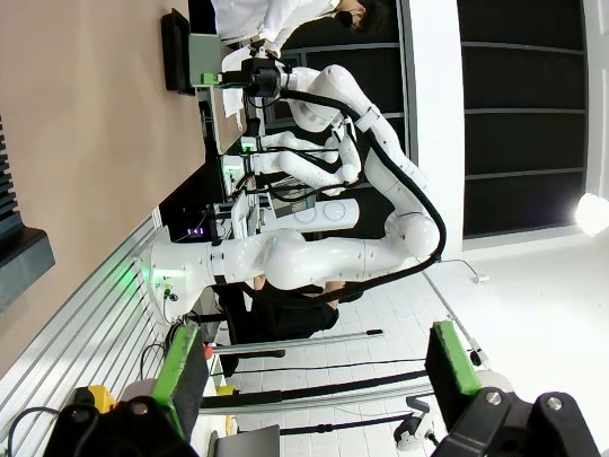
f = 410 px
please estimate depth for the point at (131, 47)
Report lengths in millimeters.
586 millimeters.
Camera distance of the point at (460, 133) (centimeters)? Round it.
457 centimeters.
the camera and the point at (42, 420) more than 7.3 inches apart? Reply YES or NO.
YES.
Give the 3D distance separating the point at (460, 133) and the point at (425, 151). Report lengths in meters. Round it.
0.50 meters.
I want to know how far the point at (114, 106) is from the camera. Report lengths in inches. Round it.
21 inches.
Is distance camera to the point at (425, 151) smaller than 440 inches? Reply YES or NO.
YES.
